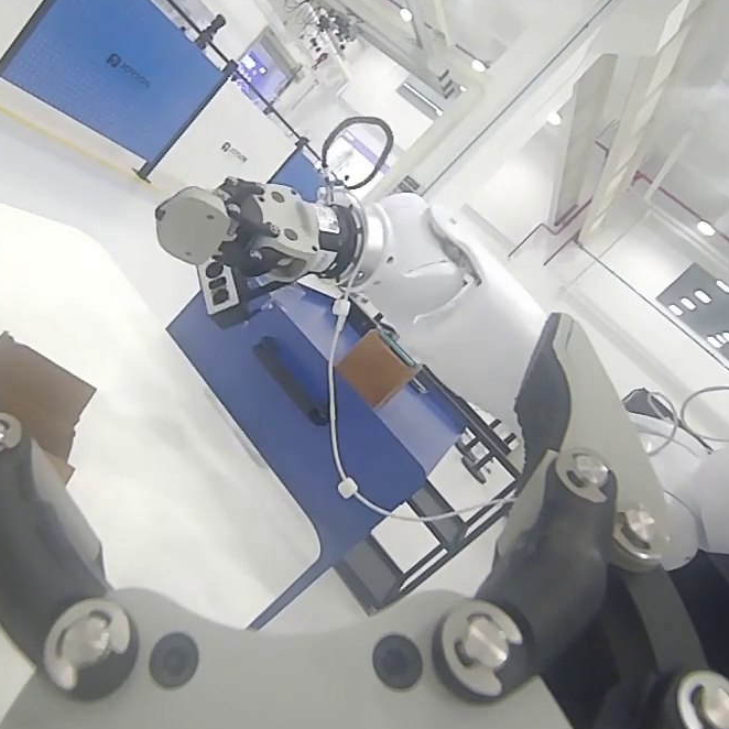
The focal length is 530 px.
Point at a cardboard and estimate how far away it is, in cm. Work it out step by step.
Location: (372, 367)
Opposite edges: (353, 347), (398, 391)
Apparent span = √((398 − 353)² + (391 − 347)²) = 63 px
Real span ≈ 8.9 cm
Depth = focal length × real span / apparent span = 530 × 8.9 / 63 = 74.9 cm
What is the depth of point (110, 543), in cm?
40.6
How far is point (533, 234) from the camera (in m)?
7.629
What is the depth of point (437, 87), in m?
6.378
